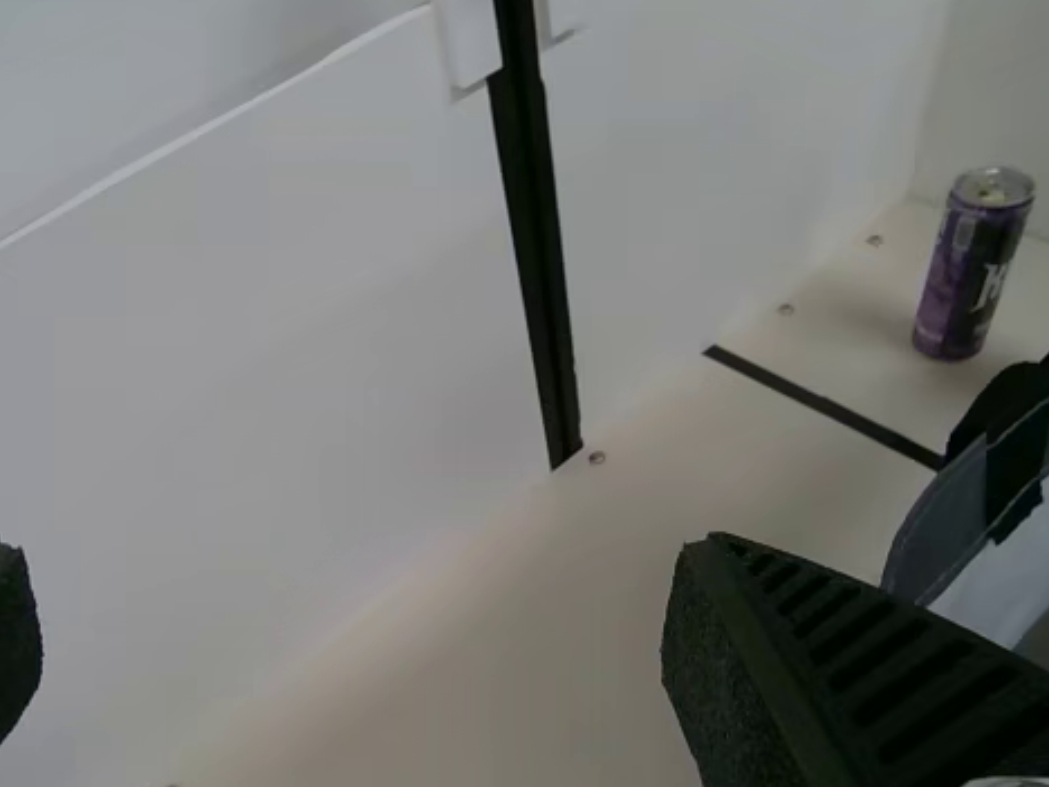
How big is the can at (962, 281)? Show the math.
Actual span ≈ 16.1 cm
Opposite edges: (937, 358), (1001, 166)
Apparent span = √((1001 − 937)² + (358 − 166)²) = 202 px
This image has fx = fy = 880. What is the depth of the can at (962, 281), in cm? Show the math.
Depth = focal length × actual span / apparent span = 880 × 16.1 / 202 = 70.1 cm
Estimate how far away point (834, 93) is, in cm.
75.6
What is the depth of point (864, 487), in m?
0.696
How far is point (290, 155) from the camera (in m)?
0.476
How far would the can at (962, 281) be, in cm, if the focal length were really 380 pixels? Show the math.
Depth = focal length × actual span / apparent span = 380 × 16.1 / 202 = 30.3 cm
